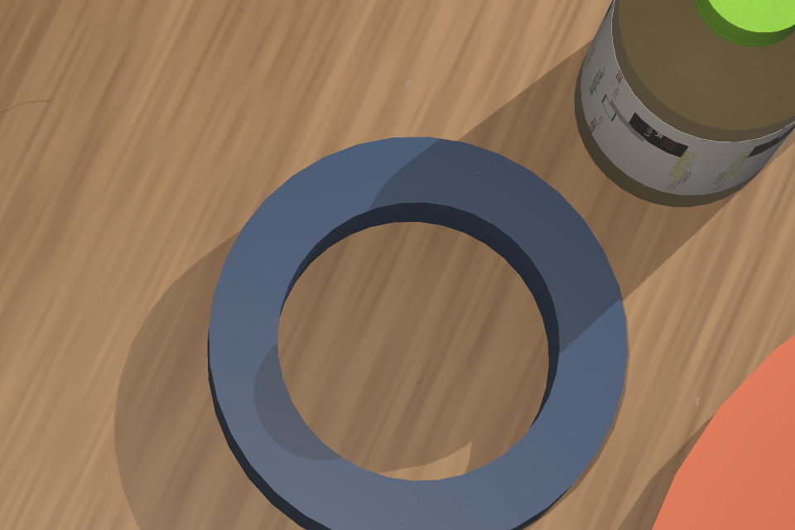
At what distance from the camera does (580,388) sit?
0.871m

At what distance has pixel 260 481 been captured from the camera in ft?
2.848

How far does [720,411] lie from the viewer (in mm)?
877

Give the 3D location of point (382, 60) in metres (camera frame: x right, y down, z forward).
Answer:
(-0.004, -0.057, 0.910)

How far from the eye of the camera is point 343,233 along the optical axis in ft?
2.924

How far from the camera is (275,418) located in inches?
33.97

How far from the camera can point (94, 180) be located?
897 millimetres

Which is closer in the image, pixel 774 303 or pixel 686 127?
pixel 686 127

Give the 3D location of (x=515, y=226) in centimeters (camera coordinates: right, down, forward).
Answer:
(3.2, -1.0, 87.9)

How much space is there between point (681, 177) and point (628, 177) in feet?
0.079

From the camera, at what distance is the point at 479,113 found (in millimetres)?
909

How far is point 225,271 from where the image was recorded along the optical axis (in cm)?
87.0

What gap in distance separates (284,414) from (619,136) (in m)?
0.117

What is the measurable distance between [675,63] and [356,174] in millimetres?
106

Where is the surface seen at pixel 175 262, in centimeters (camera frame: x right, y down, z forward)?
(-6.1, -0.1, 89.4)

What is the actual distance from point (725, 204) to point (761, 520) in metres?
0.091

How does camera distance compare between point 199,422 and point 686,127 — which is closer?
point 686,127

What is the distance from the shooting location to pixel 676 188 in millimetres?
887

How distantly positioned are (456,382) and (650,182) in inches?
3.01

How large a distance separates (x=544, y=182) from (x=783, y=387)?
0.086m
